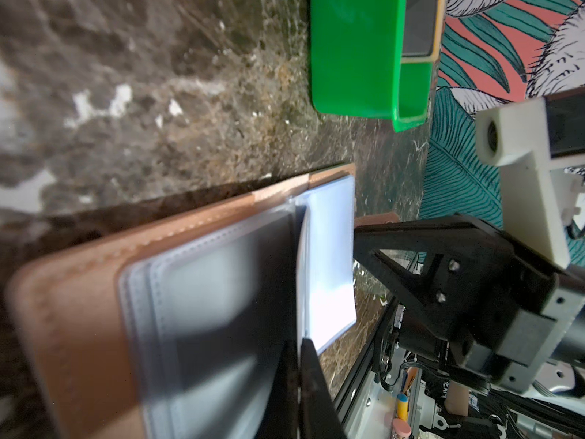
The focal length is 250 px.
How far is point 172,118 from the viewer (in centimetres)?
6.4

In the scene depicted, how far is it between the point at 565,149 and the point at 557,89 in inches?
21.48

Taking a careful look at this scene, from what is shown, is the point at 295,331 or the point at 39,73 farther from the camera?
the point at 295,331

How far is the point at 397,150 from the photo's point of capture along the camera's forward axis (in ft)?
0.935

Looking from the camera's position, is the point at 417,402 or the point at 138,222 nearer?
the point at 138,222

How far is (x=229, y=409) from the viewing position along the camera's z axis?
84mm

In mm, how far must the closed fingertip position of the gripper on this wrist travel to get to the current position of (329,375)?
124

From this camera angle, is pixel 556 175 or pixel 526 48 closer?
pixel 556 175

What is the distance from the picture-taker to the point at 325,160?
0.452ft

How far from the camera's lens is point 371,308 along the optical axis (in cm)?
28.3

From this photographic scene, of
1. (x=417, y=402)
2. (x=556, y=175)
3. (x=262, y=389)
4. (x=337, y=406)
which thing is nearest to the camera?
(x=262, y=389)

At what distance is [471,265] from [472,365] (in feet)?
0.167

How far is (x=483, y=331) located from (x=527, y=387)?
27 millimetres

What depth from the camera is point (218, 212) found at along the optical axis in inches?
2.87

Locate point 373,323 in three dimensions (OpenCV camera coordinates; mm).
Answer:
(100, 119, 304)

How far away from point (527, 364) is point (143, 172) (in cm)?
18.2

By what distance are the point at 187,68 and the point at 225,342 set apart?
75mm

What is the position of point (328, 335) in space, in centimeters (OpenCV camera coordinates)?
(2.2, 6.5, 15.0)

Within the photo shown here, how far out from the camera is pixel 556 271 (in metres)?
0.119

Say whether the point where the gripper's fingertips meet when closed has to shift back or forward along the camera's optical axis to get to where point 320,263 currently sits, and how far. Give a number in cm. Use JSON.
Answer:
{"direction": "forward", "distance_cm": 4.1}

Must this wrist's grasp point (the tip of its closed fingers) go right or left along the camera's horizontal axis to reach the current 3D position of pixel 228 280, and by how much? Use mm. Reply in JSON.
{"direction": "left", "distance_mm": 21}

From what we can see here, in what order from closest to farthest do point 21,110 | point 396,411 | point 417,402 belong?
point 21,110, point 396,411, point 417,402

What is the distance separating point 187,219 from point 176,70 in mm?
36

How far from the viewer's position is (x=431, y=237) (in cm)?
15.1

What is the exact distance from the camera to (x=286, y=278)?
10.3 centimetres

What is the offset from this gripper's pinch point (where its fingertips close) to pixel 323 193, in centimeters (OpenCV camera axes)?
(1.5, -6.1, 3.1)

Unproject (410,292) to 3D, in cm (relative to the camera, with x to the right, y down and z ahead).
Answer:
(7.8, 4.5, 16.3)
